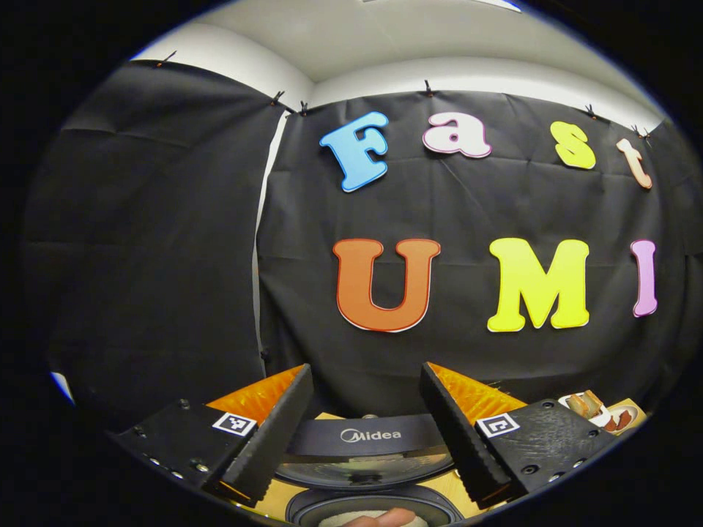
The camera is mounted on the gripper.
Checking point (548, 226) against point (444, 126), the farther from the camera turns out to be point (444, 126).
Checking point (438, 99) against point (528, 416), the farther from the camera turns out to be point (438, 99).
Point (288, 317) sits 66.3 cm from the camera.
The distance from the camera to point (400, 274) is 58.9 cm.
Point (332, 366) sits 60.9 cm from the camera.
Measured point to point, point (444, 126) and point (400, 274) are 56.4 cm apart.
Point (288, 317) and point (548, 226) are 79.8 cm apart.
